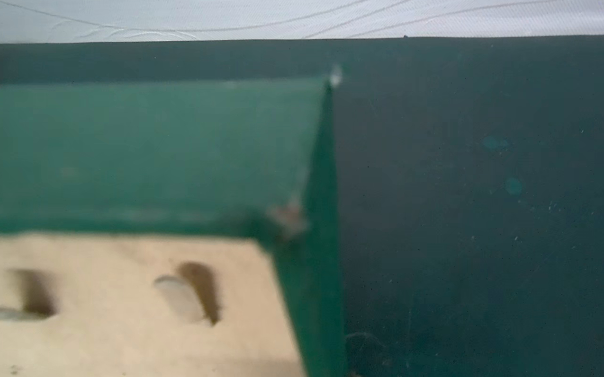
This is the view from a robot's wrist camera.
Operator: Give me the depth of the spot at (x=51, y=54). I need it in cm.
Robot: It's 44.7cm away.
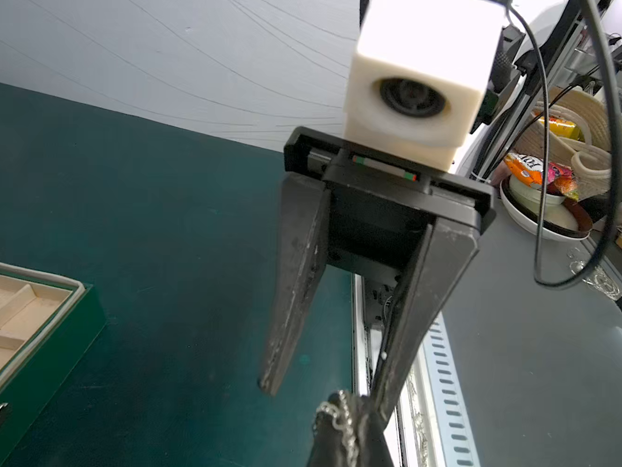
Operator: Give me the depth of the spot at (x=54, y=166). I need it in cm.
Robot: It's 50.5cm away.
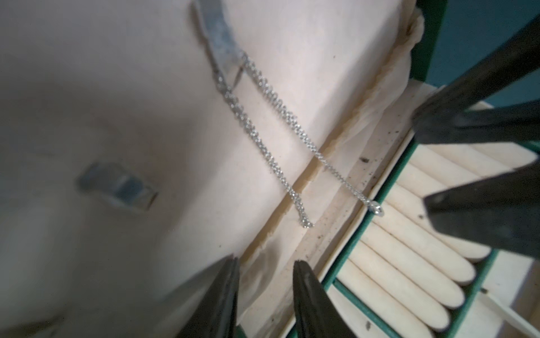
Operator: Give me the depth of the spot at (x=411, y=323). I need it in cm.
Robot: It's 11.3cm away.
